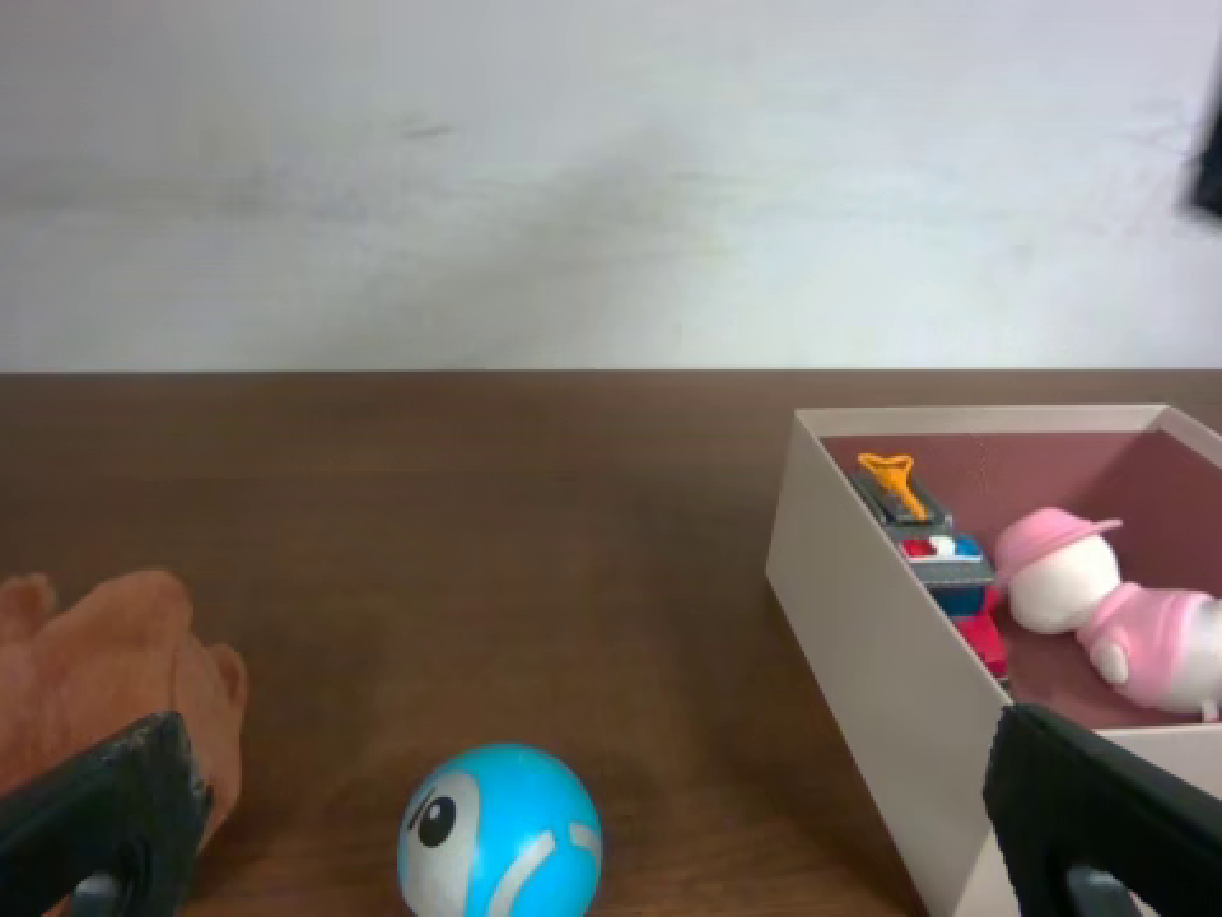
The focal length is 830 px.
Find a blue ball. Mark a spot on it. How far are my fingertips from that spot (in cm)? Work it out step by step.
Where the fingertips would meet: at (595, 753), depth ≈ 9.5 cm
Blue ball: at (502, 824), depth ≈ 22.0 cm
Ahead = object depth - fingertip depth = 22.0 - 9.5 = 12.5 cm
Right of the fingertips ≈ -2.6 cm
Down from the fingertips ≈ 6.3 cm
Total distance = √(ahead² + right² + down²) = √(12.5² + (-2.6)² + 6.3²) = 14.2 cm
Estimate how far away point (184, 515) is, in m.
0.433
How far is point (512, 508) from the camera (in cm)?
45.6
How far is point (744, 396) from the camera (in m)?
0.600
